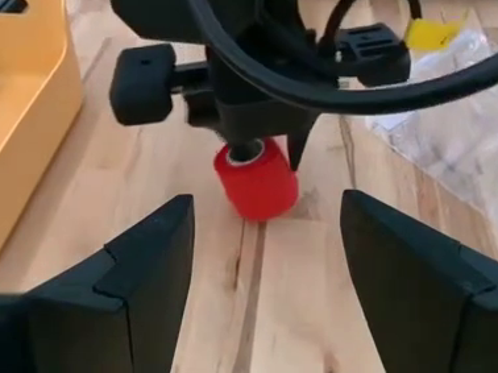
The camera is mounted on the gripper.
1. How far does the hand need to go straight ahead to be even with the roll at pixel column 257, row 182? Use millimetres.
around 184 mm
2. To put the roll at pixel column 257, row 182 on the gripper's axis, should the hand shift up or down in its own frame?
down
